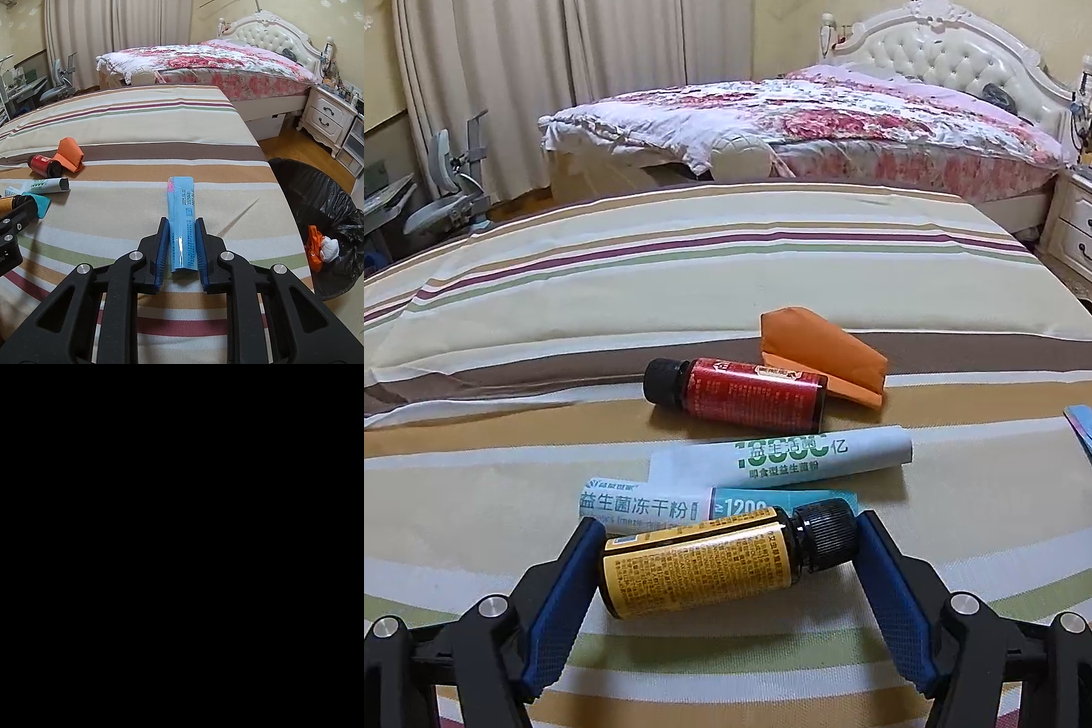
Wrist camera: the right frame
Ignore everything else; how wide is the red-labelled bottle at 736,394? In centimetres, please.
Approximately 2.4 cm.

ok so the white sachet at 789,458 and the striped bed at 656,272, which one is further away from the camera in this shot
The farther one is the striped bed.

